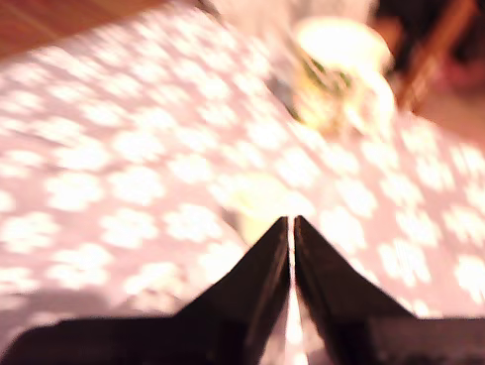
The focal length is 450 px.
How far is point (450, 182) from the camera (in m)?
0.381
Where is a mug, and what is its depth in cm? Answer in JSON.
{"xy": [330, 87], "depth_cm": 38.1}
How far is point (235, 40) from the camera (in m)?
0.533
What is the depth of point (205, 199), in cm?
33.0
